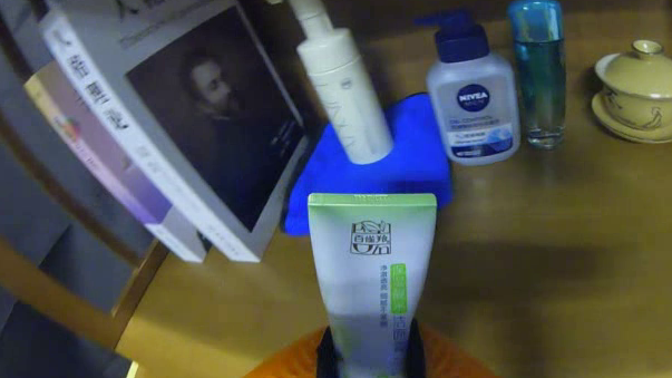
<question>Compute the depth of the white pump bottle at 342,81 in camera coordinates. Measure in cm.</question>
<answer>Estimated at 26.1 centimeters.</answer>
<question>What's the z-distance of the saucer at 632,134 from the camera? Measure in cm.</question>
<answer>Somewhere near 20.9 centimeters.</answer>
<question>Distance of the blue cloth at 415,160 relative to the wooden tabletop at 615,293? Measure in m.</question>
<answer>Around 0.187 meters.</answer>
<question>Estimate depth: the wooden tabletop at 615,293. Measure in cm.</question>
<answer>About 15.7 centimeters from the camera.</answer>
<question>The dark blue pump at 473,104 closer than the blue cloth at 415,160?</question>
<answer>Yes.</answer>
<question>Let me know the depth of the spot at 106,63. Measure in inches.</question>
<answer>Close to 6.9 inches.</answer>
